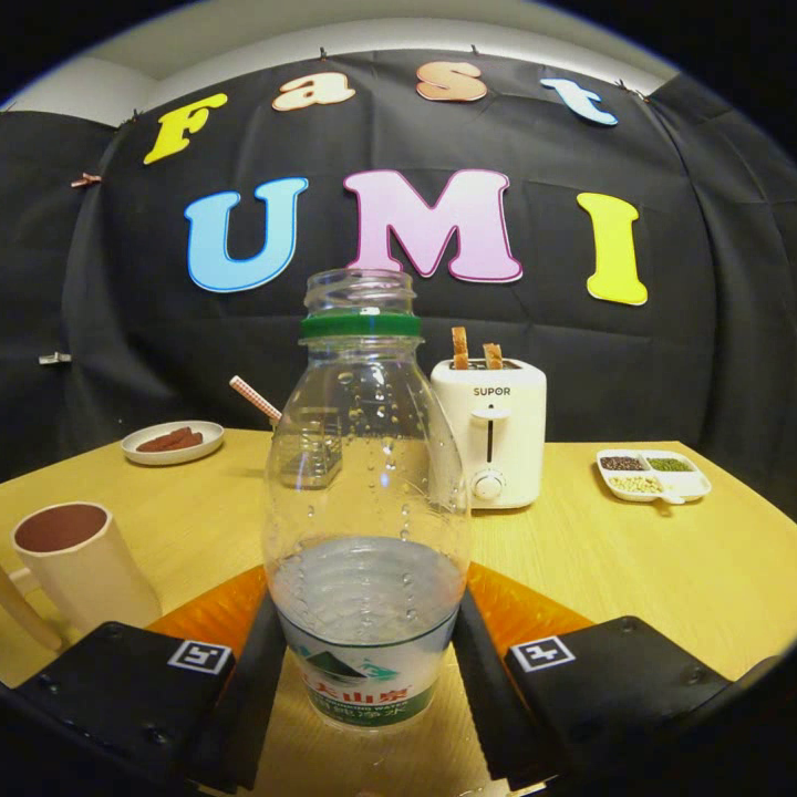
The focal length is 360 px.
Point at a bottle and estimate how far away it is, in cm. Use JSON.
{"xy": [368, 496], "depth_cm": 9.0}
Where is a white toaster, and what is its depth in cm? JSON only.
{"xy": [496, 400], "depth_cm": 33.3}
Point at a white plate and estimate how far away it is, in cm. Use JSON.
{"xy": [152, 457], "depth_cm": 52.3}
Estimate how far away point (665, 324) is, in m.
0.548
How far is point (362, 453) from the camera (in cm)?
9.1
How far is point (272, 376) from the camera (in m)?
0.740
